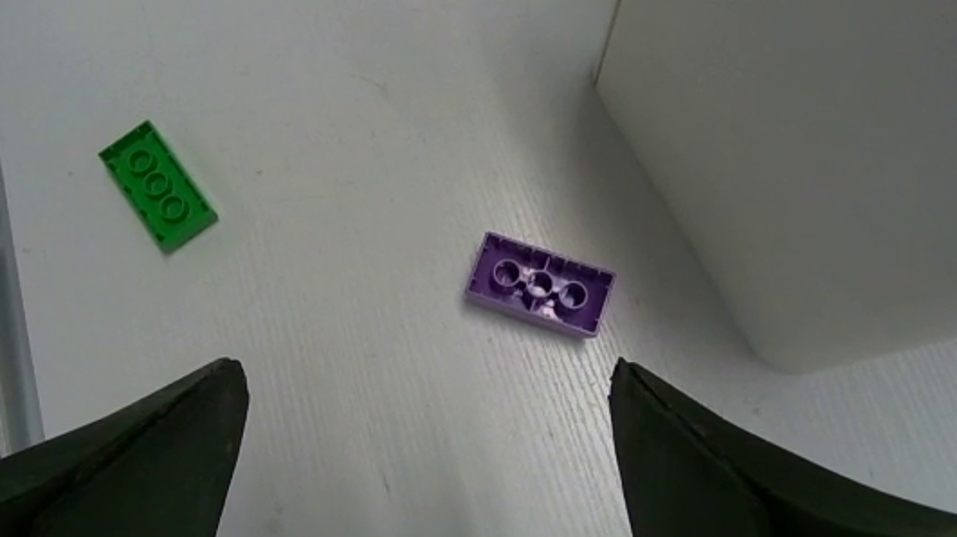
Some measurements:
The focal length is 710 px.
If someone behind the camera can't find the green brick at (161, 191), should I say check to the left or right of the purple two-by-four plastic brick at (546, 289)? left
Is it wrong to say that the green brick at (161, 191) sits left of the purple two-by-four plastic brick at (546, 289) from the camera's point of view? no
